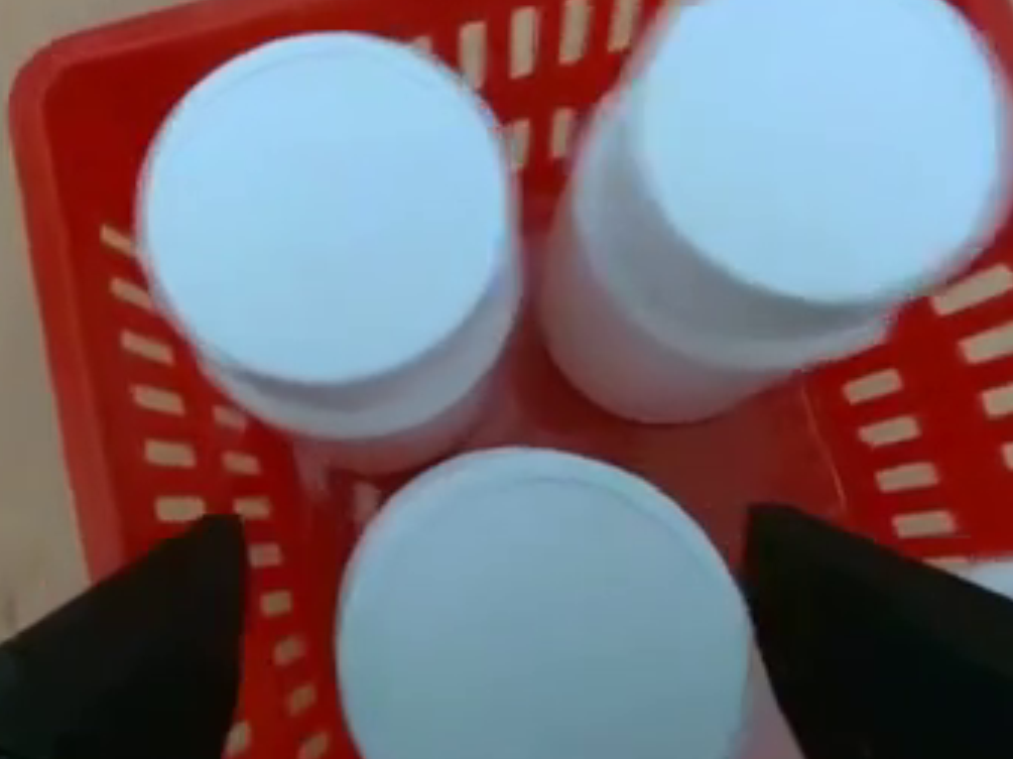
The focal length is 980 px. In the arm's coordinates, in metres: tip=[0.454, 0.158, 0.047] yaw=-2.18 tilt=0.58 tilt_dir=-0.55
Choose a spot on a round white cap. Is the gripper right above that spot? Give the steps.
Round white cap: at (542, 618)
Spot straight below the gripper: (489, 538)
Offset right in the picture ≈ 0.003 m
Offset up in the picture ≈ -0.009 m
Picture right, in the arm's axes = (cos(yaw), sin(yaw)) = (cos(-2.18), sin(-2.18)) = (-0.572, -0.820)
Picture up, in the arm's axes = (-sin(yaw), cos(yaw)) = (0.820, -0.572)
Move = offset right × picture right + offset up × picture up = 0.003 × (-0.572, -0.820) + (-0.009) × (0.820, -0.572) = (-0.009, 0.003) m
Goal = tip + move = (0.454, 0.158) + (-0.009, 0.003) = (0.445, 0.161) m
Distance to move = √((-0.009)² + 0.003²) = 0.009 m
Lined up (within 0.02 m)? 0.009 < 0.02, so yes
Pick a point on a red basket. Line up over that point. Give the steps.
Red basket: at (999, 436)
Spot straight below the gripper: (489, 538)
Offset right in the picture ≈ 0.061 m
Offset up in the picture ≈ 0.012 m
Picture right, in the arm's axes = (cos(yaw), sin(yaw)) = (cos(-2.18), sin(-2.18)) = (-0.572, -0.820)
Picture up, in the arm's axes = (-sin(yaw), cos(yaw)) = (0.820, -0.572)
Move = offset right × picture right + offset up × picture up = 0.061 × (-0.572, -0.820) + 0.012 × (0.820, -0.572) = (-0.025, -0.057) m
Goal = tip + move = (0.454, 0.158) + (-0.025, -0.057) = (0.429, 0.101) m
Distance to move = √((-0.025)² + (-0.057)²) = 0.062 m
Lined up already (within 0.02 m)? 0.062 ≥ 0.02, so no
